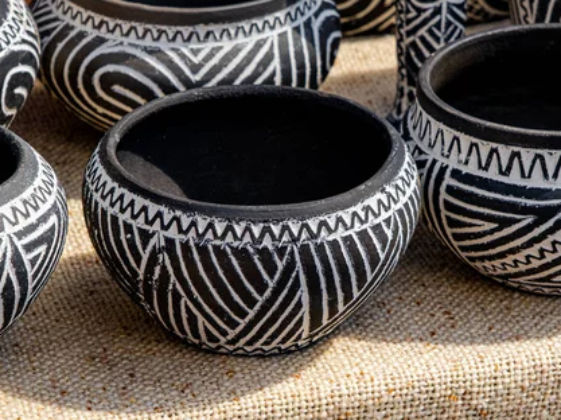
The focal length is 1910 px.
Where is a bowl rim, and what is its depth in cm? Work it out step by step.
Position in the image: (254, 212)
Edge pixels: (96, 152), (405, 160)
Size in the image = √((405 − 96)² + (160 − 152)²) = 309 px
True size ≈ 13.7 cm
Depth = focal length × true size ÷ size in the image = 1910 × 13.7 ÷ 309 = 84.7 cm
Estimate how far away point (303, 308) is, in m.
0.848
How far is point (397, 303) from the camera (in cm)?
93.6
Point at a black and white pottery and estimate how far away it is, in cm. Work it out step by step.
Position in the image: (250, 213)
Edge pixels: (86, 216), (417, 210)
Size in the image = √((417 − 86)² + (216 − 210)²) = 331 px
True size ≈ 14.9 cm
Depth = focal length × true size ÷ size in the image = 1910 × 14.9 ÷ 331 = 86.0 cm
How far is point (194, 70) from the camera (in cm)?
98.8
